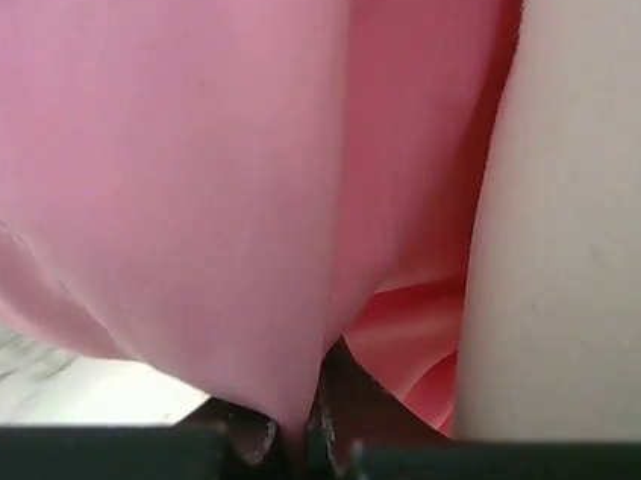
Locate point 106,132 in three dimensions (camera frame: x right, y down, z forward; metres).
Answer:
(-0.039, -0.020, 0.107)

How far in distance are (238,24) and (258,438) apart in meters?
0.066

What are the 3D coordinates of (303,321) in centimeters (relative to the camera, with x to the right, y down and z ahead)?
(-0.3, 1.4, 10.1)

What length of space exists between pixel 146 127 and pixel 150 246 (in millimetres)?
21

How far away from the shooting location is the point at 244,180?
99 millimetres

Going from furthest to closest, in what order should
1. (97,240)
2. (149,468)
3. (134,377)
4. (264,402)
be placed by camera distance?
(134,377)
(97,240)
(264,402)
(149,468)

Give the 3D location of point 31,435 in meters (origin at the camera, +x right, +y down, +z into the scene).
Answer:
(-0.017, 0.012, 0.034)

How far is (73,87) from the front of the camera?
0.110 metres

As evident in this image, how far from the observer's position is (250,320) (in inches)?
3.92

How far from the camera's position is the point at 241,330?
3.92 inches

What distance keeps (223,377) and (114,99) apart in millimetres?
53

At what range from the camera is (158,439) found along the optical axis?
3.4 cm

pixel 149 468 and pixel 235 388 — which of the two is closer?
pixel 149 468

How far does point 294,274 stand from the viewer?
0.327ft

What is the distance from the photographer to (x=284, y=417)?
82 millimetres

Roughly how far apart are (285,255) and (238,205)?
0.011 metres

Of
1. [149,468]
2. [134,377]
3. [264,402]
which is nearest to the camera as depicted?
[149,468]

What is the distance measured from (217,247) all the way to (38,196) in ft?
0.135

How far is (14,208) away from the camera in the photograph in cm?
11.7

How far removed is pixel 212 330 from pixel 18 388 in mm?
143

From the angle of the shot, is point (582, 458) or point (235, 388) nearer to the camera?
point (582, 458)

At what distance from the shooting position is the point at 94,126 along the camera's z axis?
0.355ft

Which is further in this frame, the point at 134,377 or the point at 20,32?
the point at 134,377
